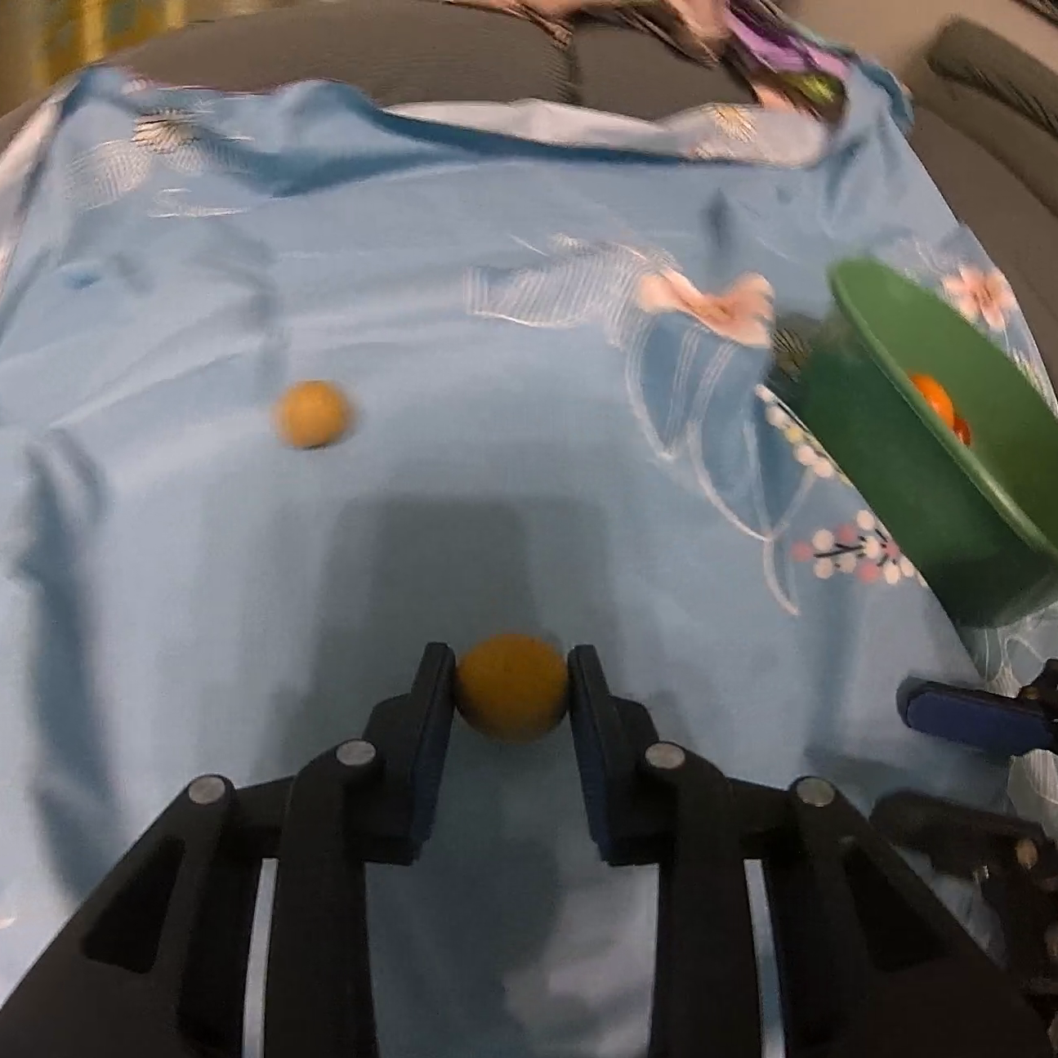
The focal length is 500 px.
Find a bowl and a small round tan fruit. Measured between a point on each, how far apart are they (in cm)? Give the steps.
Bowl: at (891, 457), depth ≈ 13.8 cm
Small round tan fruit: at (511, 689), depth ≈ 10.2 cm
Gap in the image plane ≈ 14.5 cm
Depth gap = 13.8 - 10.2 = 3.6 cm
Distance = √(gap in the image plane² + depth gap²) = √(14.5² + 3.6²) = 14.9 cm
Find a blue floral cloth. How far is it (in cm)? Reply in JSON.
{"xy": [433, 344], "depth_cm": 18.7}
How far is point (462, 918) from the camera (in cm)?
9.8
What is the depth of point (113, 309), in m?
0.195
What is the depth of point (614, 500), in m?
0.174
